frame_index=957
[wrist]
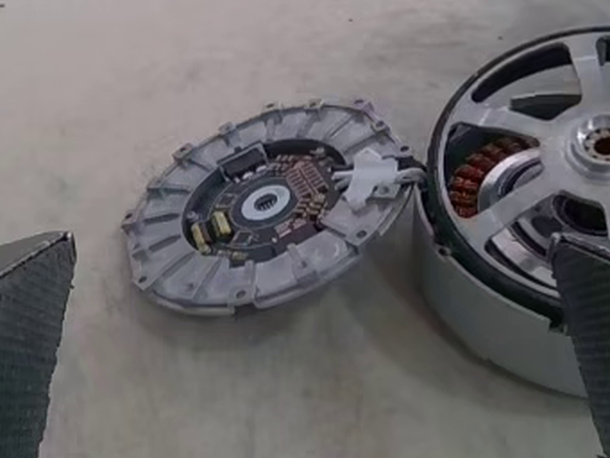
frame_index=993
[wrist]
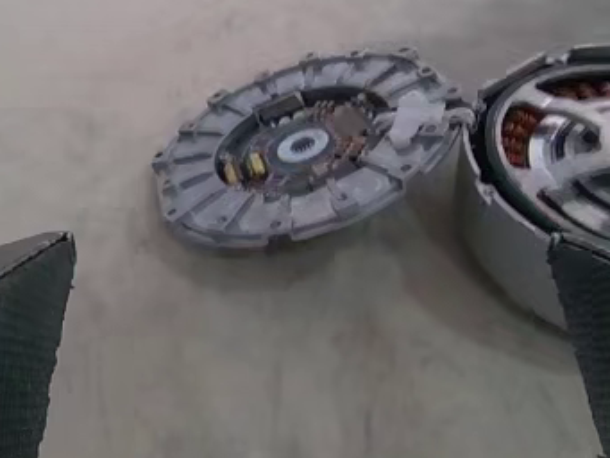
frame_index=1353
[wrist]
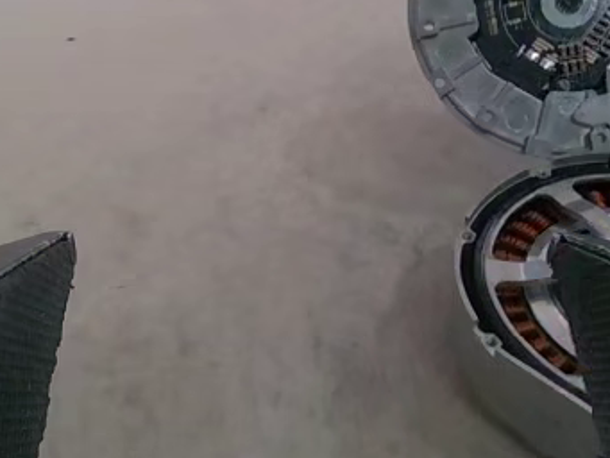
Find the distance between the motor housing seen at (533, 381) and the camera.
15.0 cm.
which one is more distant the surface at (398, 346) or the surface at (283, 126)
The surface at (283, 126).
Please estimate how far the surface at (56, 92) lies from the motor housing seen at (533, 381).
23.2 cm.
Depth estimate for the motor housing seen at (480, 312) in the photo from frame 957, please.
16.6 cm.
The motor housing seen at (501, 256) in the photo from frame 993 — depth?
16.4 cm.
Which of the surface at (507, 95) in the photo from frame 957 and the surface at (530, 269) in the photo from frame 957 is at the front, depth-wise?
The surface at (530, 269) in the photo from frame 957.
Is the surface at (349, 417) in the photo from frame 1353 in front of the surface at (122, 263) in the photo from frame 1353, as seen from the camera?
Yep.
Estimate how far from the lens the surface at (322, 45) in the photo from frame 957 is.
28.7 cm.
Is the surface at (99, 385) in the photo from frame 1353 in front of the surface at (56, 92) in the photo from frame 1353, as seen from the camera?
Yep.
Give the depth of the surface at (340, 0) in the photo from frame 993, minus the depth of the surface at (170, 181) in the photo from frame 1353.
3.7 cm.
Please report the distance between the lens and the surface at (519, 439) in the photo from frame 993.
14.6 cm.
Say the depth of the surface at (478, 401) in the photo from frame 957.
17.0 cm.
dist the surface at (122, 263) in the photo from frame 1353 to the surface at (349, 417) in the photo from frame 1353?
8.6 cm.
